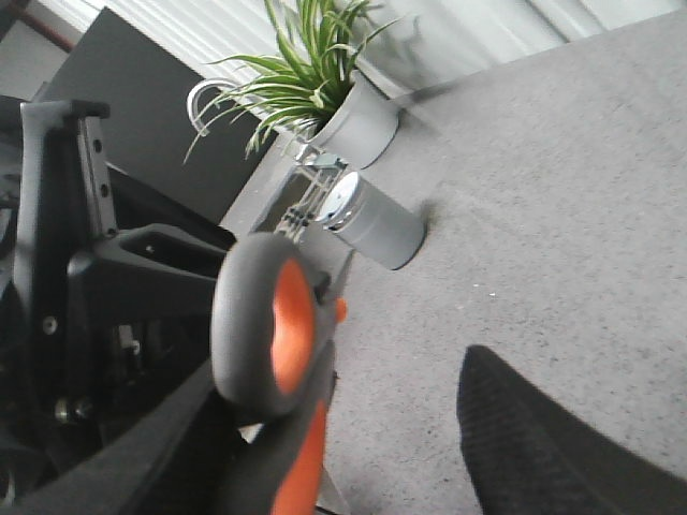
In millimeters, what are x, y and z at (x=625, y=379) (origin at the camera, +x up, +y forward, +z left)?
(-94, 375, -197)

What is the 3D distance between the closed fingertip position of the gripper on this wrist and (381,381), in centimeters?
52.6

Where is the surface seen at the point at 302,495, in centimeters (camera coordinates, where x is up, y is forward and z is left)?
(-5.7, 12.1, 1.0)

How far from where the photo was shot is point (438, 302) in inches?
24.53

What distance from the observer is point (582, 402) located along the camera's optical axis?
392 mm

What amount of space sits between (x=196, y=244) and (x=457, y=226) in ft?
1.73

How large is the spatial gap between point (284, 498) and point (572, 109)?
24.54 inches

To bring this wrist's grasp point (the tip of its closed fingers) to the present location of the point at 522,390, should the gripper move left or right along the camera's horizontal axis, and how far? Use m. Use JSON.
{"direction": "right", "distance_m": 0.029}

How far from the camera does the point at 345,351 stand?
29.28 inches

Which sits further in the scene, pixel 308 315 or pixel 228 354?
pixel 308 315

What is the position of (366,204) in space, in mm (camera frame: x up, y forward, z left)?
(55, 693, -25)

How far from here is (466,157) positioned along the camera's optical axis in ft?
2.56

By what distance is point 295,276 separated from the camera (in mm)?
123

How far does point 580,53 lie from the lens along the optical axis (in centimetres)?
68.1

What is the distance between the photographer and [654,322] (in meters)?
0.38

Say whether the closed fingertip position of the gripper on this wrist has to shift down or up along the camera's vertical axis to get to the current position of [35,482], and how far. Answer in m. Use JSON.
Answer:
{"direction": "down", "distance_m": 0.048}

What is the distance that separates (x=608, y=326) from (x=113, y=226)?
37.1cm

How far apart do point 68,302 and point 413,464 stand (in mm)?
409

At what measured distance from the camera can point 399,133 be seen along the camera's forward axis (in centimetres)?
109.3

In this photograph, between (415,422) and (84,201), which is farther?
(415,422)

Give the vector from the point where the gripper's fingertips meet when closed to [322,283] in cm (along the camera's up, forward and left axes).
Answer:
(2.0, 4.6, 0.8)

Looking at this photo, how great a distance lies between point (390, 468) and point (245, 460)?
0.46 m

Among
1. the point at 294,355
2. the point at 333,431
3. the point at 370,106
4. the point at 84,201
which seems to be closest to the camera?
the point at 294,355

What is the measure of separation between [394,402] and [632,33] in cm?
50.2

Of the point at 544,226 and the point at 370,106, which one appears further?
the point at 370,106

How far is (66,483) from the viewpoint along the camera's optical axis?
0.229ft

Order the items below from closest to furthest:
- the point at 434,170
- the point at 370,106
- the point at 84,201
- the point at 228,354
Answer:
the point at 228,354, the point at 84,201, the point at 434,170, the point at 370,106
